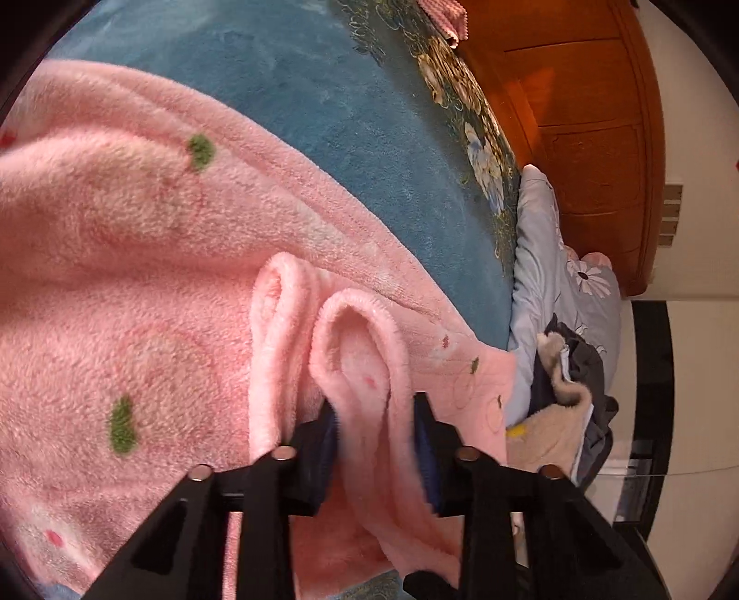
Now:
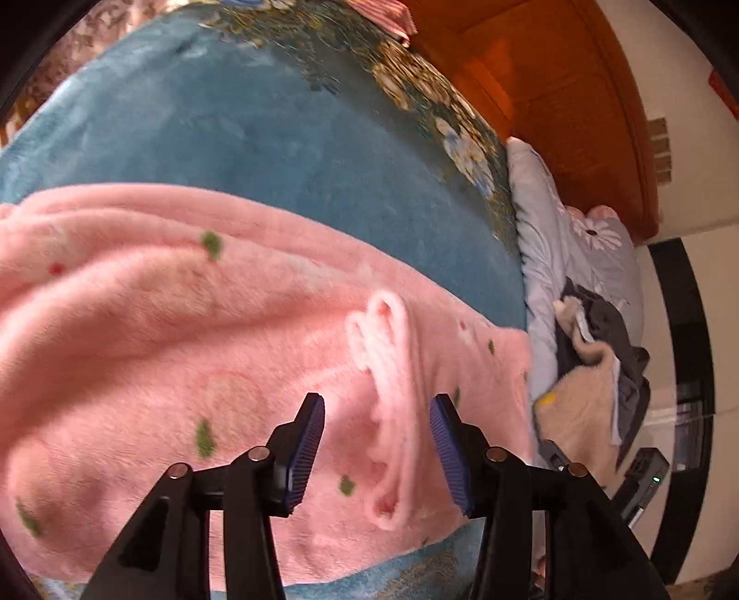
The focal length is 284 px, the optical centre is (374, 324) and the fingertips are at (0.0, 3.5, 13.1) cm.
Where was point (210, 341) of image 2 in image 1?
[160, 284]
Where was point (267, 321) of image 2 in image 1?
[242, 274]
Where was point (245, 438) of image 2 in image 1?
[180, 433]
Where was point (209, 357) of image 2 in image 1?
[154, 304]
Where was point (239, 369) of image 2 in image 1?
[191, 331]
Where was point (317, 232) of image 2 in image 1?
[329, 189]
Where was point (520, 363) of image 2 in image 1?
[500, 386]
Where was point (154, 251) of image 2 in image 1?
[123, 138]
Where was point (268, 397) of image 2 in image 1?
[224, 377]
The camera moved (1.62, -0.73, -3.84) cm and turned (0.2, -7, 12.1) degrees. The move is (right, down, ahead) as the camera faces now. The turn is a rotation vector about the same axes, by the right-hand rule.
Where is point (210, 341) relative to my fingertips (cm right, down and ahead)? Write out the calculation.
Same point in image 1: (160, 284)
Lens distortion: too large to triangulate
Depth by eye ≈ 12.1 cm
Right of the camera ≈ -7.9 cm
Down from the camera ≈ 0.8 cm
From the fingertips = (right, down, depth) - fingertips = (-7.9, 0.8, 12.1) - (0.0, 3.5, 13.1) = (-7.9, -2.7, -1.0) cm
Between the fingers? no
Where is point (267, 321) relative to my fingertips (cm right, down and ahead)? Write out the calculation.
Same point in image 1: (242, 274)
Lens distortion: small
Without the rotation = (242, 274) rotated by (-0.2, 7, -12.1) degrees = (275, 301)
Shift in y = 301 - 321 = -20 px
Pixels from centre = 301 - 324 = -23 px
Depth = (focal length · move down - pixels from centre · move ahead) / shift = (284 · (-0.73) - (-23) · (-3.84)) / (-20) = (-207.32 - 88.32) / (-20) = -295.64 / (-20) = 14.8 cm
Right of the camera ≈ -5.9 cm
Down from the camera ≈ -0.2 cm
From the fingertips = (right, down, depth) - fingertips = (-5.9, -0.2, 14.8) - (0.0, 3.5, 13.1) = (-5.9, -3.7, 1.7) cm
Between the fingers? no
